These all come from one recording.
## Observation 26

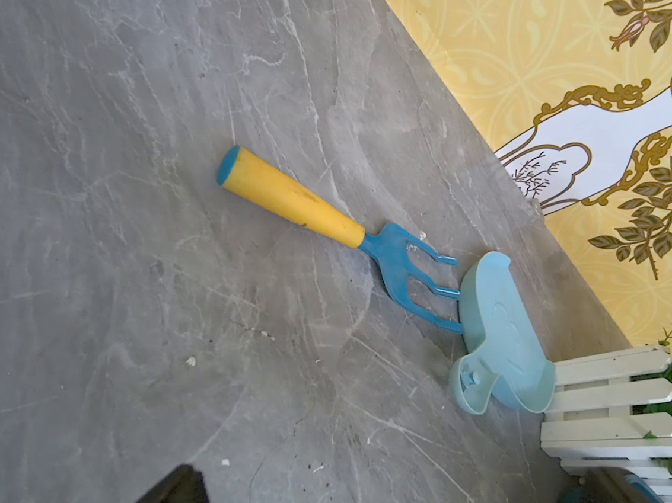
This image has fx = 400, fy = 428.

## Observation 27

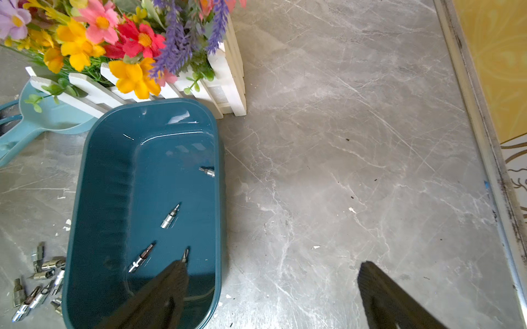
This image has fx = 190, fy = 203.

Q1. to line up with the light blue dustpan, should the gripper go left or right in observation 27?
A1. left

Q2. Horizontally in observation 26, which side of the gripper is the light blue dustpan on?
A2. right

